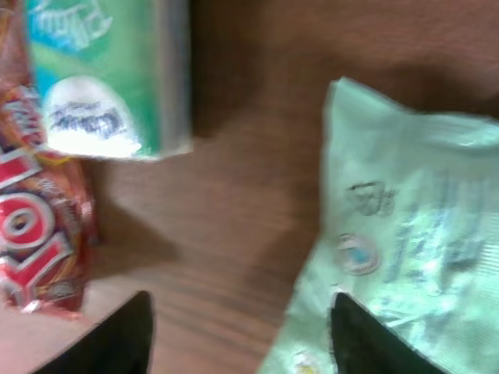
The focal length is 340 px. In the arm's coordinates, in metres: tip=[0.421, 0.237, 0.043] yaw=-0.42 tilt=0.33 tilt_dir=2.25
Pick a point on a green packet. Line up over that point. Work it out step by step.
Green packet: pixel (108, 45)
Going straight down, the gripper lands at: (275, 237)
Error right in the image ≈ -0.047 m
Error up in the image ≈ 0.072 m
Image right, in the arm's axes = (cos(yaw), sin(yaw)) = (cos(-0.42), sin(-0.42)) = (0.913, -0.408)
Image up, in the arm's axes = (-sin(yaw), cos(yaw)) = (0.408, 0.913)
Move = error right × image right + error up × image up = -0.047 × (0.913, -0.408) + 0.072 × (0.408, 0.913) = (-0.014, 0.085) m
Target = tip + move = (0.421, 0.237) + (-0.014, 0.085) = (0.407, 0.322) m
Length of the move = √((-0.014)² + 0.085²) = 0.086 m
Lined up before the move (within 0.02 m)? 0.086 ≥ 0.02, so no
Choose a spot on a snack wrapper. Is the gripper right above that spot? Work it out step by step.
Snack wrapper: pixel (36, 195)
Going straight down, the gripper lands at: (275, 237)
Error right in the image ≈ -0.098 m
Error up in the image ≈ 0.015 m
Image right, in the arm's axes = (cos(yaw), sin(yaw)) = (cos(-0.42), sin(-0.42)) = (0.913, -0.408)
Image up, in the arm's axes = (-sin(yaw), cos(yaw)) = (0.408, 0.913)
Move = error right × image right + error up × image up = -0.098 × (0.913, -0.408) + 0.015 × (0.408, 0.913) = (-0.083, 0.054) m
Target = tip + move = (0.421, 0.237) + (-0.083, 0.054) = (0.338, 0.291) m
Length of the move = √((-0.083)² + 0.054²) = 0.099 m
Lined up (within 0.02 m)? 0.099 ≥ 0.02, so no
